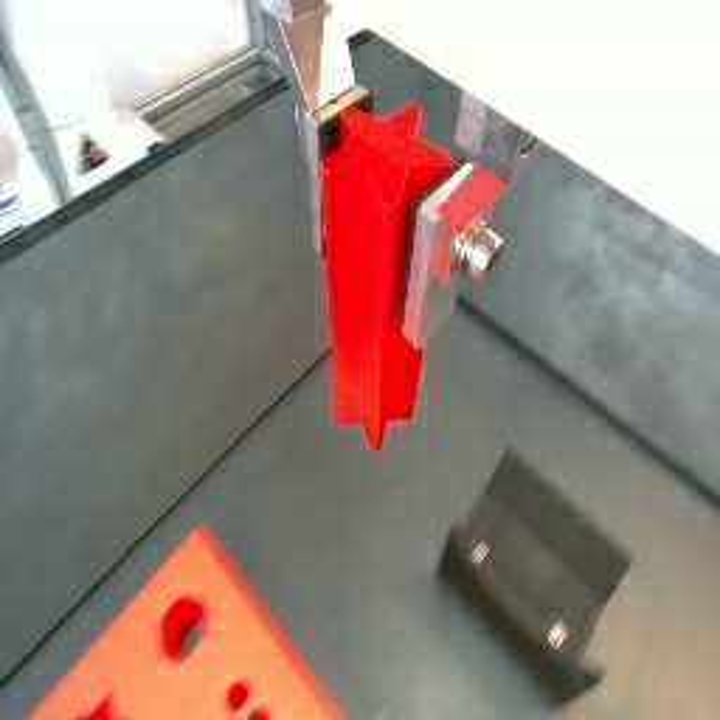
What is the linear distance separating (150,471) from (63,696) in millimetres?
143

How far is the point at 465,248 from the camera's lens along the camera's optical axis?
10.4 cm

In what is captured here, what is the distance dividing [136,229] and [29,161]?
193mm

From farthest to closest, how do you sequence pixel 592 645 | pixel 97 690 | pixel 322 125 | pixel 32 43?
pixel 32 43 > pixel 592 645 > pixel 97 690 > pixel 322 125

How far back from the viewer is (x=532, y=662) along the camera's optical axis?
1.104 ft

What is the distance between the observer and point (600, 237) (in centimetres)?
46.7

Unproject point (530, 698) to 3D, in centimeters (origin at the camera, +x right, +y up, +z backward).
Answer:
(14.1, -19.9, -34.5)

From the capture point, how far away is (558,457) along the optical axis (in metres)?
0.447

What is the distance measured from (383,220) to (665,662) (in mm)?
403

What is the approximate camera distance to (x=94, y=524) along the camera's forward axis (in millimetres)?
382

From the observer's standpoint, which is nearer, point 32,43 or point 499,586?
point 499,586

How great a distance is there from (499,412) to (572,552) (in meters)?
0.130

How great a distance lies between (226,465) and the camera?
44.4 cm

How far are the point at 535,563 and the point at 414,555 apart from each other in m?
0.106

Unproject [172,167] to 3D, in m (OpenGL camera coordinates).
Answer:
(-0.171, 0.141, -0.419)

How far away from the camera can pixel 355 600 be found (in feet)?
1.253

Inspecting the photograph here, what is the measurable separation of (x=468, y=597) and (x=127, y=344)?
0.342 meters

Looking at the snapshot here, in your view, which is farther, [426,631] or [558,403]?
[558,403]

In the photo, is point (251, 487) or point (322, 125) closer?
point (322, 125)

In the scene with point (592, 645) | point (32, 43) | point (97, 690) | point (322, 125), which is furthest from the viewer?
point (32, 43)

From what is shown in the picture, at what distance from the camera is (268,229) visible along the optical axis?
18.40 inches

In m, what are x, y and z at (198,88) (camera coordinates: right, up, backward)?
(-0.304, 0.408, -0.866)

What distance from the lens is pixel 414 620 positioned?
1.226ft
